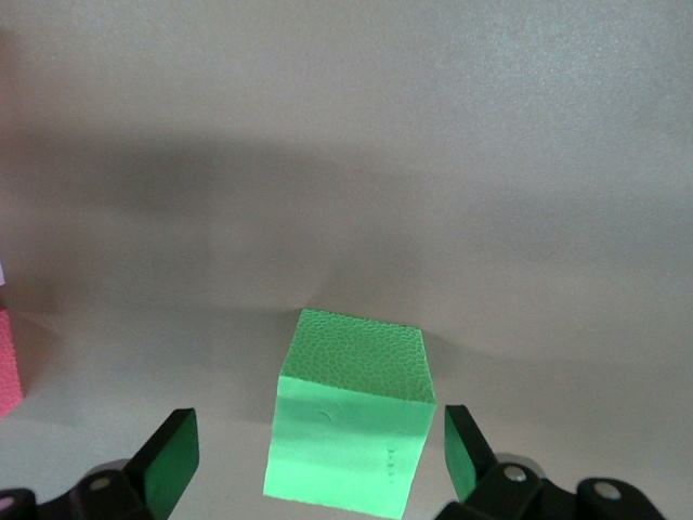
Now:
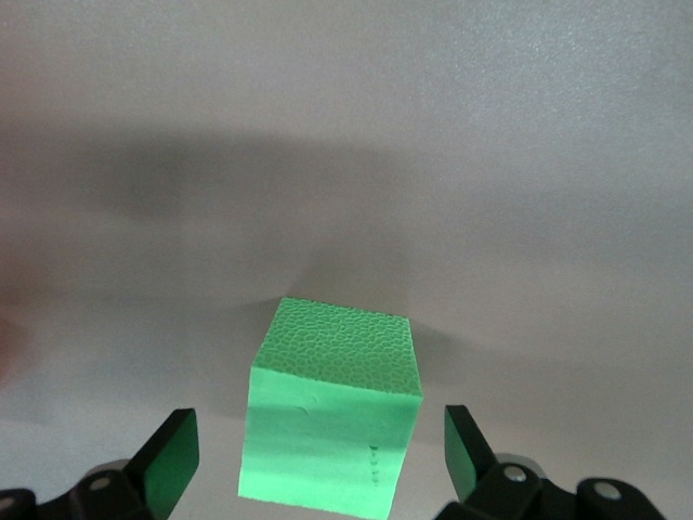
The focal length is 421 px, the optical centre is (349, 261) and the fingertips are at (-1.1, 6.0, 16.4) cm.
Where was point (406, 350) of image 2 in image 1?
[420, 360]
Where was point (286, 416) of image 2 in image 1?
[310, 421]
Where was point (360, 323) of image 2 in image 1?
[375, 334]
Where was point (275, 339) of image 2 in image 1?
[299, 349]
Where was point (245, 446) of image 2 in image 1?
[271, 449]
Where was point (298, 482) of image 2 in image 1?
[319, 482]
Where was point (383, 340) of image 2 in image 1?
[398, 350]
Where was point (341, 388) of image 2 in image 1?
[361, 396]
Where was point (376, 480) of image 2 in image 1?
[392, 481]
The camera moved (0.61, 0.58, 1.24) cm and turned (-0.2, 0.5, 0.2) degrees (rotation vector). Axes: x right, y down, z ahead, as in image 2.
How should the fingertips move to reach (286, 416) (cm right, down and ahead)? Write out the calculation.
Same point in image 1: (310, 421)
Lens distortion: small
Corrected for the turn = (310, 421) rotated by (0.2, -0.5, -0.2) degrees = (307, 420)
Parallax in x = 307 - 286 = 21 px
Pixels from centre = 307 - 349 = -42 px
Depth = (focal length × move right - pixels from centre × move ahead) / parallax = (421 × 0.61 - (-42) × 1.24) / 21 = (256.81 - (-52.08)) / 21 = 308.89 / 21 = 14.7 cm
Right of the camera = (x - centre x) × depth / focal length = (286 - 349) × 14.7 / 421 = -2.2 cm
Down from the camera = (y - centre y) × depth / focal length = (416 - 261) × 14.7 / 421 = 5.4 cm
Offset = (right, down, depth) - fingertips = (-2.2, 5.4, 14.7) - (-1.1, 6.0, 16.4) = (-1.1, -0.6, -1.7) cm
Would the fingertips close on that exact spot? yes
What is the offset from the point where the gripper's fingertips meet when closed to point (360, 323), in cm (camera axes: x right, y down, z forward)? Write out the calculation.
Same point in image 1: (375, 334)
Lens distortion: small
Corrected for the turn = (375, 334) rotated by (0.2, -0.5, -0.2) degrees = (372, 332)
Parallax in x = 372 - 360 = 12 px
Pixels from centre = 372 - 349 = 23 px
Depth = (focal length × move right - pixels from centre × move ahead) / parallax = (421 × 0.61 - 23 × 1.24) / 12 = (256.81 - 28.52) / 12 = 228.29 / 12 = 19.0 cm
Right of the camera = (x - centre x) × depth / focal length = (360 - 349) × 19.0 / 421 = 0.5 cm
Down from the camera = (y - centre y) × depth / focal length = (323 - 261) × 19.0 / 421 = 2.8 cm
Offset = (right, down, depth) - fingertips = (0.5, 2.8, 19.0) - (-1.1, 6.0, 16.4) = (1.6, -3.2, 2.6) cm
Would the fingertips close on that exact spot? no
